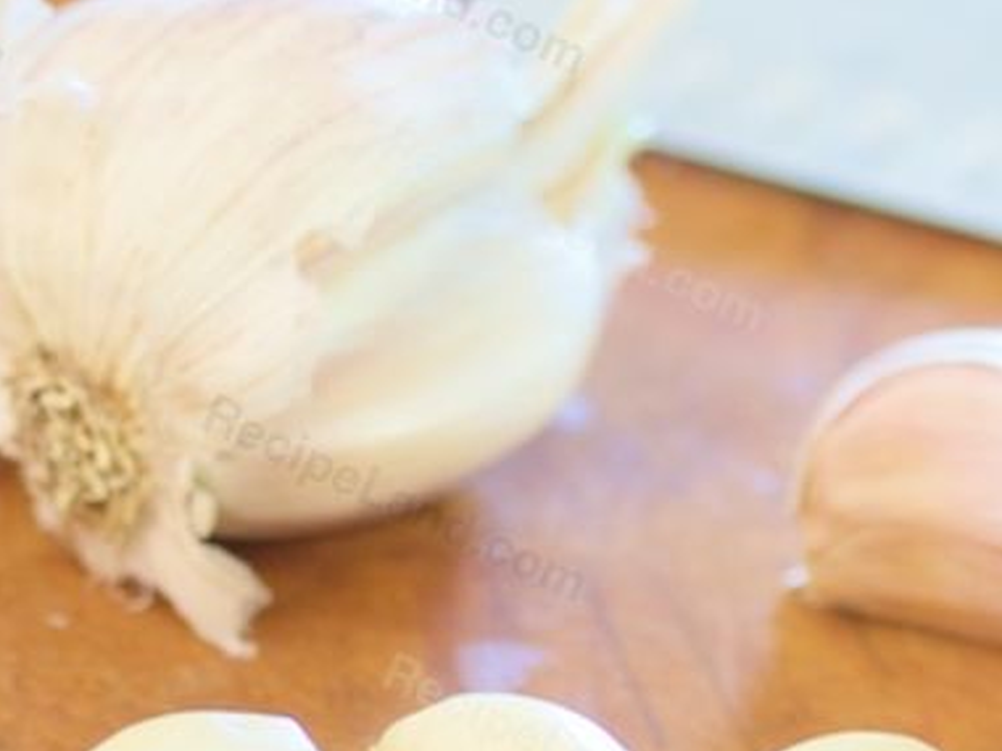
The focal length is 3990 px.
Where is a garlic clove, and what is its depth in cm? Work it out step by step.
Location: (420, 378)
Edge pixels: (220, 530), (589, 246)
Span in pixels = sqrt((589 - 220)^2 + (530 - 246)^2) = 466 px
Real span ≈ 3.9 cm
Distance = focal length * real span / span in pixels = 3990 * 3.9 / 466 = 33.4 cm
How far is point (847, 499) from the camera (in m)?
0.33
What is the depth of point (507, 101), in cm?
33.0
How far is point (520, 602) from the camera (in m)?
0.34
